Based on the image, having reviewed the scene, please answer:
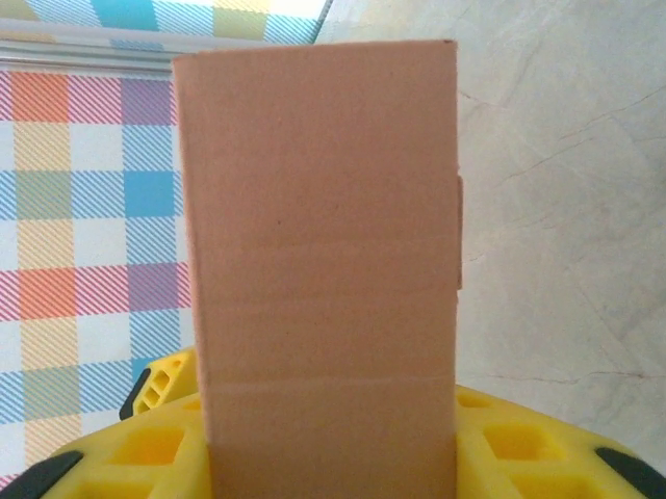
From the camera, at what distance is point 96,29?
0.688 m

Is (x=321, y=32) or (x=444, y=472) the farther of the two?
(x=321, y=32)

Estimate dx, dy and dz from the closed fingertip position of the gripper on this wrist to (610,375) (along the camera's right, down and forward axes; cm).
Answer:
(13.1, 2.4, 9.7)

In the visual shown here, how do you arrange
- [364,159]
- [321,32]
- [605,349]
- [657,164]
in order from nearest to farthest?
[364,159] → [657,164] → [605,349] → [321,32]

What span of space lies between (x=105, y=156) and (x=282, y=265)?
80.7 centimetres

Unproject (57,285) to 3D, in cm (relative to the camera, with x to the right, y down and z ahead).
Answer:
(-47.6, 6.1, 71.4)

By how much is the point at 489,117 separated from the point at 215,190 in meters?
0.249

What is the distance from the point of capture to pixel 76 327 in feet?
2.362

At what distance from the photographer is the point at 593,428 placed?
0.200m

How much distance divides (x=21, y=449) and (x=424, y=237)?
0.892m

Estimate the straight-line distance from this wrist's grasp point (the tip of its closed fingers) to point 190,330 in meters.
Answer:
0.740

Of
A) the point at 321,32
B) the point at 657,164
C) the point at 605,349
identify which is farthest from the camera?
the point at 321,32

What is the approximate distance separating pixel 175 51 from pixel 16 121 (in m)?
0.301

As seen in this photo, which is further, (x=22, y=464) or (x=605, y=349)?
(x=22, y=464)

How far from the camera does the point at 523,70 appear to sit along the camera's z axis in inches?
9.20

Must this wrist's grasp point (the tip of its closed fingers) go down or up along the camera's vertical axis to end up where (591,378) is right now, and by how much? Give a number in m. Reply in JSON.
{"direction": "down", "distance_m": 0.028}

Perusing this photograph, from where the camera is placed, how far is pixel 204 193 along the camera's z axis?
2.47 inches

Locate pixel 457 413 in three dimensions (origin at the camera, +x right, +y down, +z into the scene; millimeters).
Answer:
(23, 30, 74)

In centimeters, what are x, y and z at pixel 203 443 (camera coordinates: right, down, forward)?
(-2.1, 3.2, 6.7)

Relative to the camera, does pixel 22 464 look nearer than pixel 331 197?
No

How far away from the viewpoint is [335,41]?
57.1 centimetres

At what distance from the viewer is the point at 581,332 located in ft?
0.673

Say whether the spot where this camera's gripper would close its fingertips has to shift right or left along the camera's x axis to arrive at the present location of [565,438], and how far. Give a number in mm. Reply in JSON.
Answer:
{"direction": "right", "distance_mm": 37}

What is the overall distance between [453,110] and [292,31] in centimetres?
73.9

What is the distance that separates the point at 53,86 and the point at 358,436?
34.77 inches

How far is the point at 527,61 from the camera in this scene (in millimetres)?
232

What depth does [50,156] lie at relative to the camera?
28.26 inches
